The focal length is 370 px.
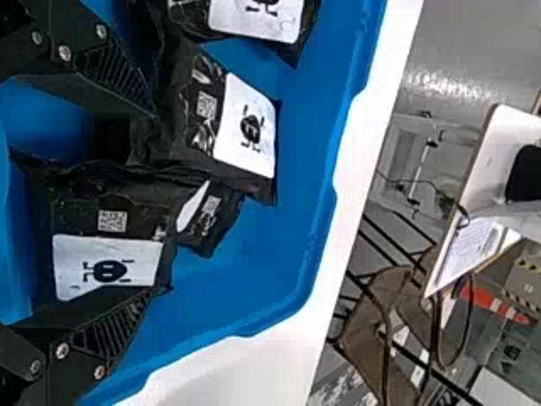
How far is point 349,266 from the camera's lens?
7.542ft

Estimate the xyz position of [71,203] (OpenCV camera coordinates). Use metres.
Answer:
(-0.100, 0.000, 0.186)

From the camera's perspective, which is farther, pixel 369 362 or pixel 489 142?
pixel 369 362

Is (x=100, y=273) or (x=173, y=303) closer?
(x=100, y=273)

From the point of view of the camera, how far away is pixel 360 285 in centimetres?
147.9

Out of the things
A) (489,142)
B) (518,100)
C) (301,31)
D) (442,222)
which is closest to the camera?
(301,31)

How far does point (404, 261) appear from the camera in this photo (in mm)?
2626

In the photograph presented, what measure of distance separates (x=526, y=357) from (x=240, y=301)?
11.17m

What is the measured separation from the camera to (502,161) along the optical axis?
1135mm

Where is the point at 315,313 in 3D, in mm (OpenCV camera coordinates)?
(66, 164, 539)

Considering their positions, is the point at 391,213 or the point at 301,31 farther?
the point at 391,213

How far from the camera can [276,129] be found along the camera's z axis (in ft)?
1.01

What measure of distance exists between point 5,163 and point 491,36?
302.0 centimetres

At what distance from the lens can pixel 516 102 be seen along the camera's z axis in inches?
131.21

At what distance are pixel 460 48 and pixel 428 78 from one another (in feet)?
1.23

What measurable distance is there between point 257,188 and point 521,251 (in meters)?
8.78

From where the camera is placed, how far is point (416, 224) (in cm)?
258.9

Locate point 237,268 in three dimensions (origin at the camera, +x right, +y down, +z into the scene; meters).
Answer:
(-0.032, 0.063, 0.357)

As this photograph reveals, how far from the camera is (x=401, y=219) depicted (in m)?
2.42

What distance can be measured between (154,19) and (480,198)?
3.812 feet

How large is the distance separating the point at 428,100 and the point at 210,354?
2.22 meters

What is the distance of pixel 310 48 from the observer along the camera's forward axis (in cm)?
28.1

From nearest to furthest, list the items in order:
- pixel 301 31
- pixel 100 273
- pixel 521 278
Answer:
pixel 100 273, pixel 301 31, pixel 521 278
